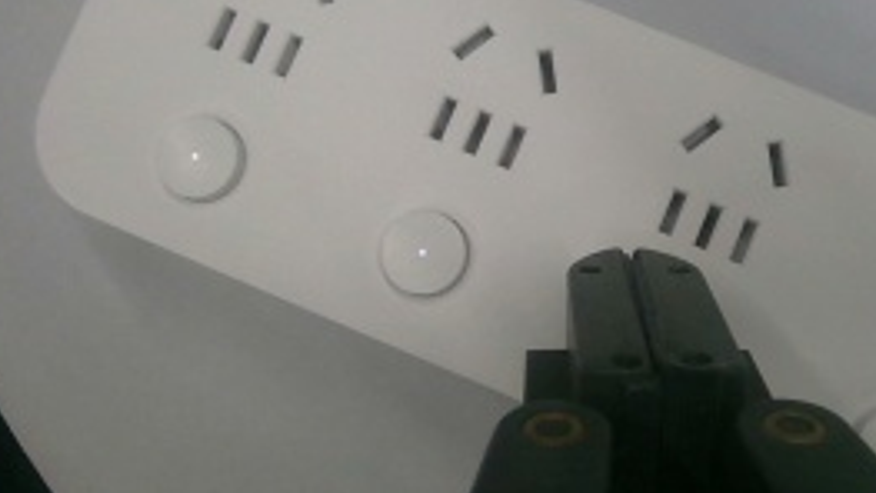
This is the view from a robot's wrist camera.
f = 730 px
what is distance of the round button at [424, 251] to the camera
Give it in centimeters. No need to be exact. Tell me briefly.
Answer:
Seen from the camera, the round button at [424, 251] lies at a depth of 12 centimeters.
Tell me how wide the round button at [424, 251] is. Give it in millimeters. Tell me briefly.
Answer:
Edge to edge, the round button at [424, 251] spans 15 millimeters.
